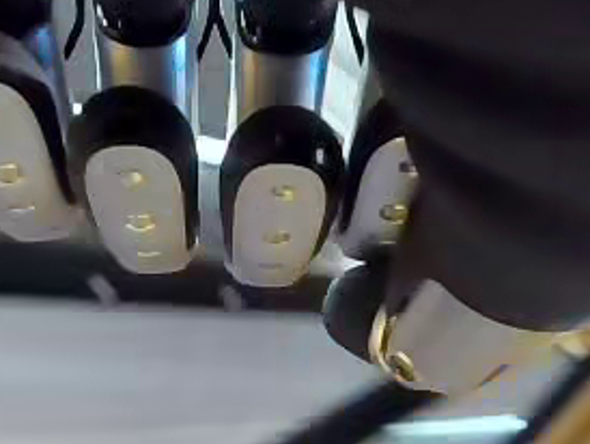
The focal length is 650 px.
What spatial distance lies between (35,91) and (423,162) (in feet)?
0.20

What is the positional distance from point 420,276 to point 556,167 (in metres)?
0.03

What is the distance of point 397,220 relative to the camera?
108 mm

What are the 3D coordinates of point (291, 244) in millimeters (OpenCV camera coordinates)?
(-1, 5, 125)

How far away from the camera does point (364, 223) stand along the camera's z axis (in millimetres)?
113

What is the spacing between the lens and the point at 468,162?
6.9cm

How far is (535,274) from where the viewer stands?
0.08 metres

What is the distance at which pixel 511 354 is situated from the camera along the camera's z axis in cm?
9.9

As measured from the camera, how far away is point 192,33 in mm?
142

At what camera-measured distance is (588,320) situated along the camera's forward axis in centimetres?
8.6

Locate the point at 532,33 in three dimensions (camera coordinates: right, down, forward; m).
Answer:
(0.018, -0.014, 0.053)

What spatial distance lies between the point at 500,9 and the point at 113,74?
0.09 m

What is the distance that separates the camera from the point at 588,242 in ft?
0.23

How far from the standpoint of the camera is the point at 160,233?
0.13m

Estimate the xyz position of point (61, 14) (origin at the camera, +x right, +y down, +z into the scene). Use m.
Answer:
(-0.057, -0.049, 0.163)
